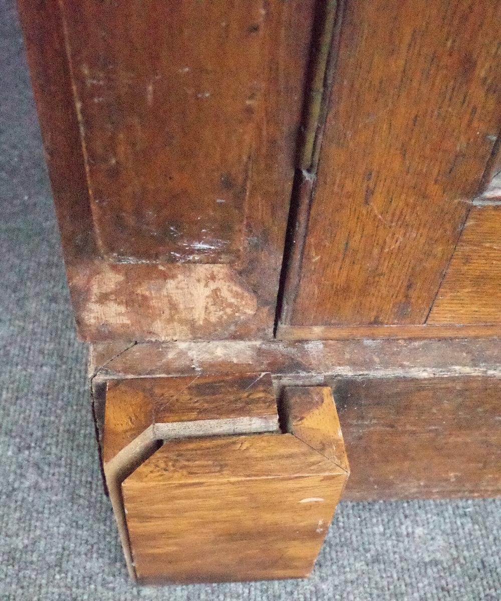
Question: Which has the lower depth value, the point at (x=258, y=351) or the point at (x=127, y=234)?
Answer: the point at (x=127, y=234)

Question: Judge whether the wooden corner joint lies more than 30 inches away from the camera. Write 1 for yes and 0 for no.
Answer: 0

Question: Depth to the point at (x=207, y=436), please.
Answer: approx. 17.9 inches

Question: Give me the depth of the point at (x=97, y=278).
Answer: approx. 17.2 inches

